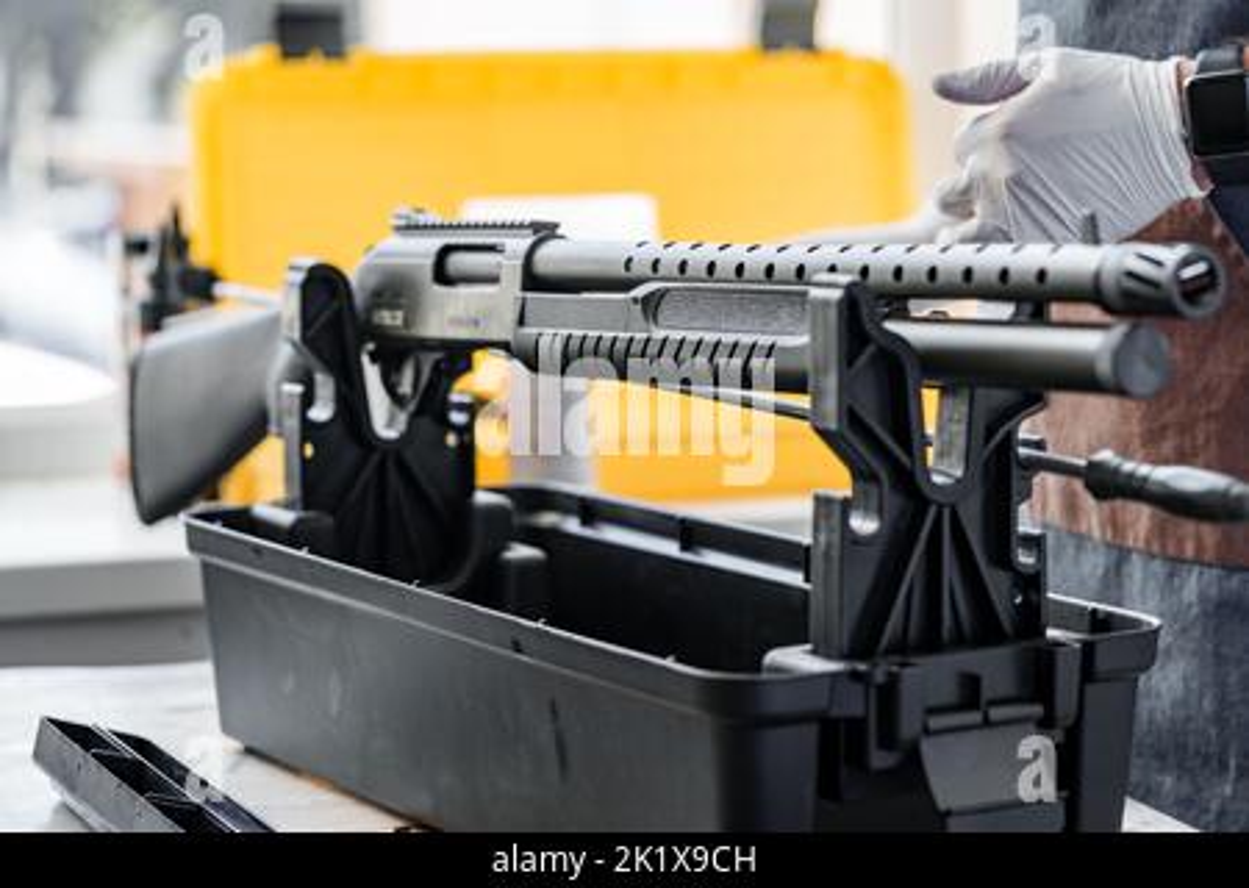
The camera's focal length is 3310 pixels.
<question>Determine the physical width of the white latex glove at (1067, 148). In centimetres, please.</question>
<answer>approximately 11.1 cm</answer>
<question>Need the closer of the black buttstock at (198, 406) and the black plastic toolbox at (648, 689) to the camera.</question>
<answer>the black plastic toolbox</answer>
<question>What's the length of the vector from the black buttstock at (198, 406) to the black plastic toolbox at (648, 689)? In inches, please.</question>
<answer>approximately 30.7 in</answer>
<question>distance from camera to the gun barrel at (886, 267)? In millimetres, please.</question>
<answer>approximately 1581 mm</answer>
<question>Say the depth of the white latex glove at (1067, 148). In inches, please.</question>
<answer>approximately 76.9 in</answer>
